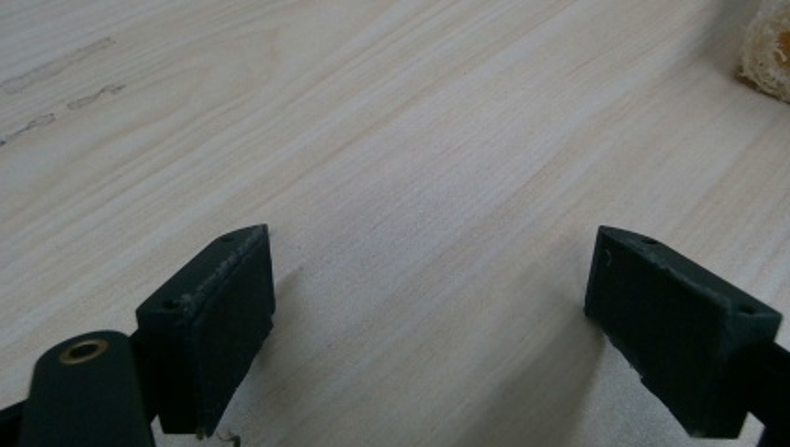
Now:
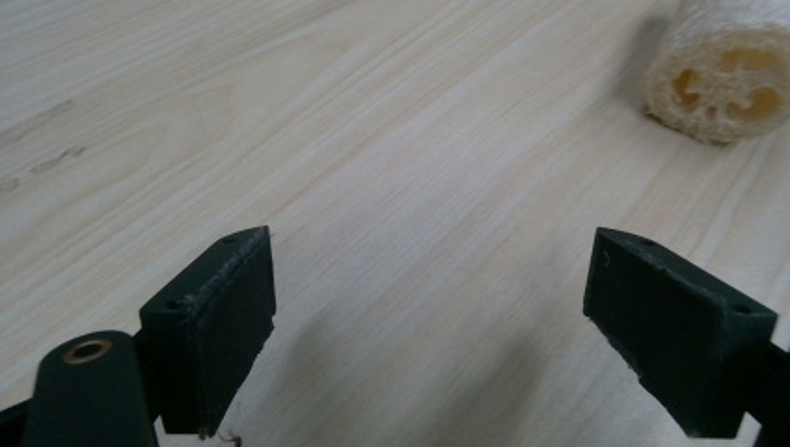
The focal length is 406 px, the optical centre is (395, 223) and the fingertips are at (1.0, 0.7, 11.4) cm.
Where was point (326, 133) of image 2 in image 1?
[380, 81]
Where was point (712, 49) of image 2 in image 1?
out of view
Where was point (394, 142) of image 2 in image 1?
[452, 95]
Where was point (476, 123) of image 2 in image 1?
[542, 80]
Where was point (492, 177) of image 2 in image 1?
[560, 138]
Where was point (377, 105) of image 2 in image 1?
[435, 55]
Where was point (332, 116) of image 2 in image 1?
[386, 64]
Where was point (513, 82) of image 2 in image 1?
[585, 38]
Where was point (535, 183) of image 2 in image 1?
[609, 146]
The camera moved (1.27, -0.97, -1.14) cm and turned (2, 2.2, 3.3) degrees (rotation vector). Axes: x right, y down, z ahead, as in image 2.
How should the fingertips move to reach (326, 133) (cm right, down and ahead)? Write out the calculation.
Same point in image 1: (380, 81)
Lens distortion: small
Corrected for the turn = (380, 81) rotated by (-2, -2.2, -3.3) degrees = (357, 98)
Disparity in y = 98 - 133 = -35 px
Pixels from centre = 98 - 223 = -125 px
Depth = (focal length * move down - pixels from centre * move ahead) / disparity = (406 * (-0.97) - (-125) * (-1.14)) / (-35) = (-393.82 - 142.5) / (-35) = -536.32 / (-35) = 15.3 cm
Right of the camera = (x - centre x) * depth / focal length = (326 - 395) * 15.3 / 406 = -2.6 cm
Down from the camera = (y - centre y) * depth / focal length = (133 - 223) * 15.3 / 406 = -3.4 cm
Offset = (right, down, depth) - fingertips = (-2.6, -3.4, 15.3) - (1.0, 0.7, 11.4) = (-3.6, -4.1, 3.9) cm
Between the fingers? no
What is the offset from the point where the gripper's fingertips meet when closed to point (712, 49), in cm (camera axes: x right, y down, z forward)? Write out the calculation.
Same point in image 1: out of view, so can't triangulate
Depth by eye: about 12.8 cm
Right of the camera: about 10.1 cm
Down from the camera: about -5.6 cm
Offset = (right, down, depth) - fingertips = (10.1, -5.6, 12.8) - (1.0, 0.7, 11.4) = (9.1, -6.3, 1.4) cm
Between the fingers? no
